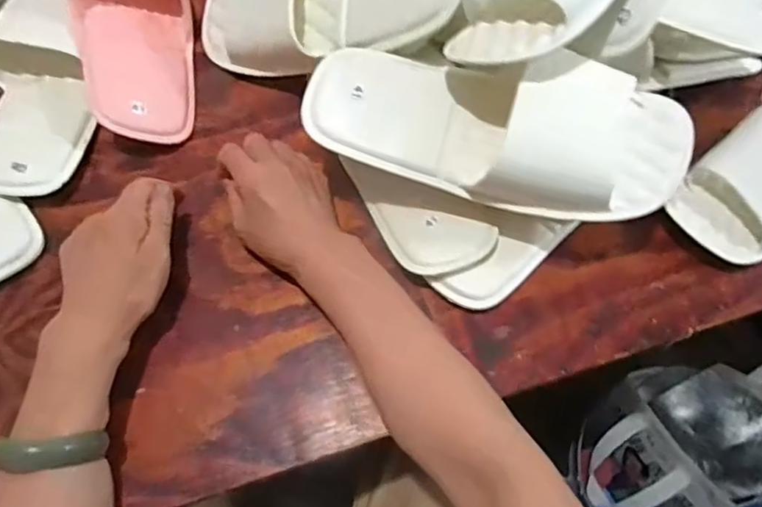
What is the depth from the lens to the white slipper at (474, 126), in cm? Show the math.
Edges: (306, 84), (690, 163)
Physical span parallel to the image plane ≈ 27.5 cm
Span in pixels = √((690 − 306)² + (163 − 84)²) = 392 px
Focal length ≈ 570 px
Distance = focal length × physical span ÷ span in pixels = 570 × 27.5 ÷ 392 = 40.0 cm
